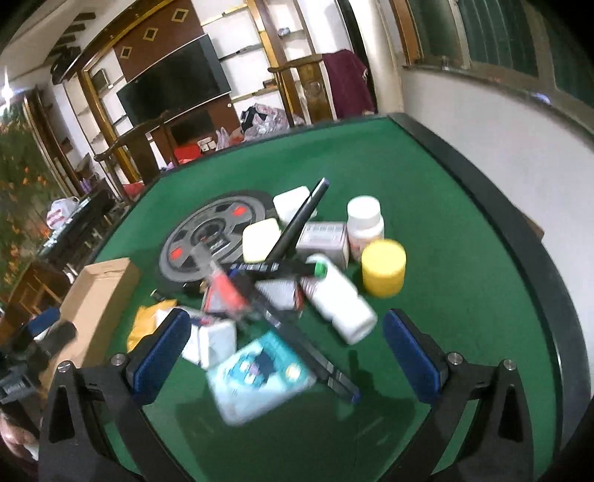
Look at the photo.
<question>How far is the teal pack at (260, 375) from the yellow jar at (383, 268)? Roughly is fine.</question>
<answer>about 5 in</answer>
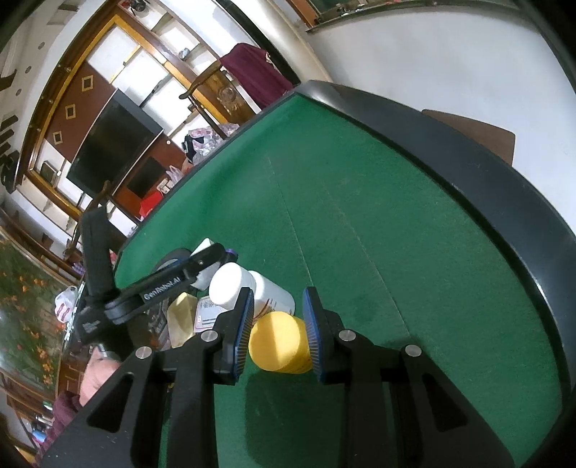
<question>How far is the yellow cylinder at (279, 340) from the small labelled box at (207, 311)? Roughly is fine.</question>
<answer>about 3 in</answer>
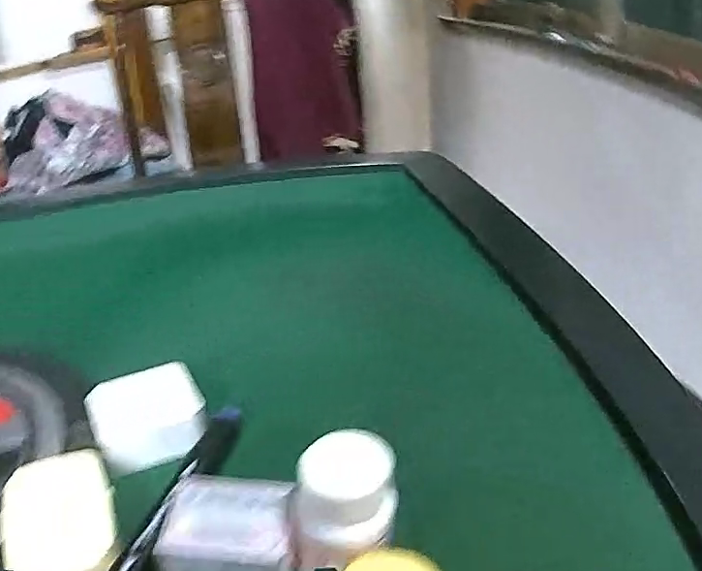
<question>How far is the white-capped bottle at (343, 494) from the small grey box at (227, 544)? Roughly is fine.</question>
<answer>about 2 in</answer>
